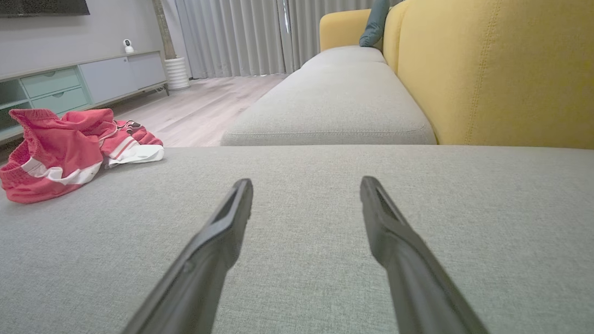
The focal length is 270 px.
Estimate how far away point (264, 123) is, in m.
0.710
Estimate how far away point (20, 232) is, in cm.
31.8
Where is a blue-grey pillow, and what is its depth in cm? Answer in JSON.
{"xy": [374, 31], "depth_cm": 220.7}
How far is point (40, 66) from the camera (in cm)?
207.4
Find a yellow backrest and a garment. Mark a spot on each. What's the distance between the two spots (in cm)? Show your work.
Yellow backrest: at (519, 49), depth ≈ 45.1 cm
Garment: at (55, 161), depth ≈ 40.4 cm
Difference across the image ≈ 78.1 cm
Depth difference = 45.1 - 40.4 = 4.7 cm
Total distance = √(difference across the image² + depth difference²) = √(78.1² + 4.7²) = 78.2 cm
